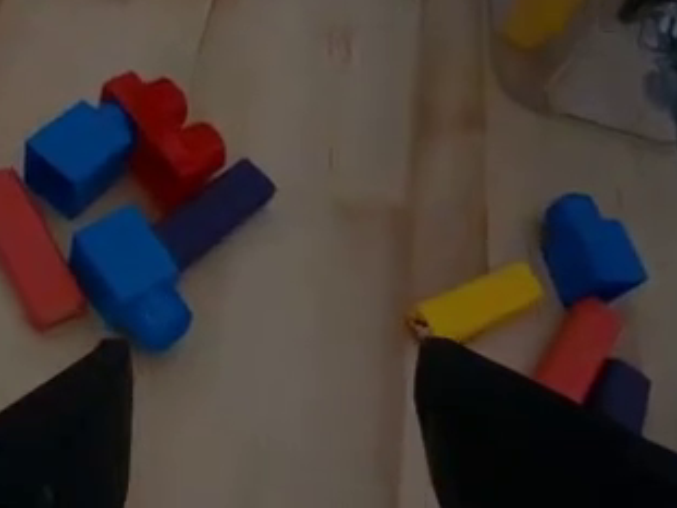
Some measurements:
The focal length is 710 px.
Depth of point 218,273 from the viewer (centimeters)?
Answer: 33.8 cm
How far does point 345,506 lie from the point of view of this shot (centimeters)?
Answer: 30.9 cm
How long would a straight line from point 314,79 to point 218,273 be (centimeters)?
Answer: 15.2 cm
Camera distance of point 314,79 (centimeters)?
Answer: 42.8 cm
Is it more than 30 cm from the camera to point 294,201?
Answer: yes
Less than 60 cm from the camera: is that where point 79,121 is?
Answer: yes
